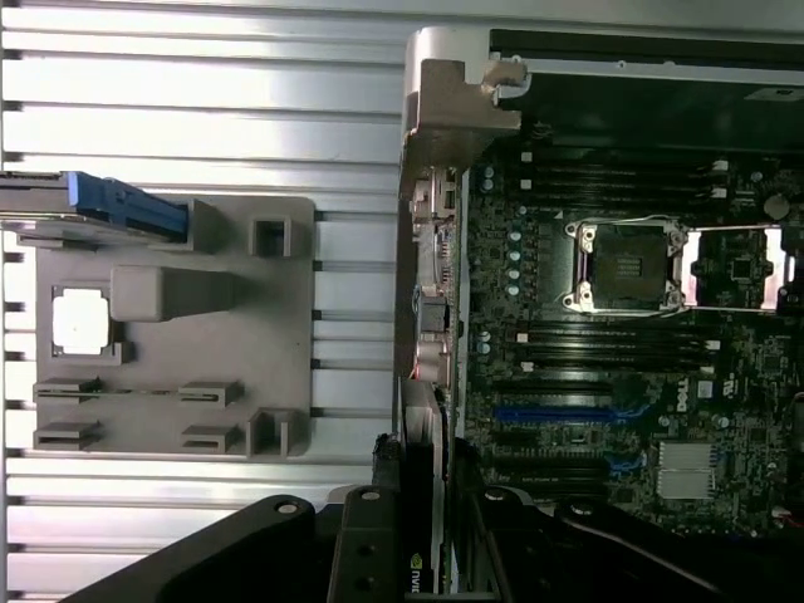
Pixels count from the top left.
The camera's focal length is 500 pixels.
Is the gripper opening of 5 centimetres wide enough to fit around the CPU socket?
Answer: no
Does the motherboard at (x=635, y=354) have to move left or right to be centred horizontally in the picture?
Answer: left
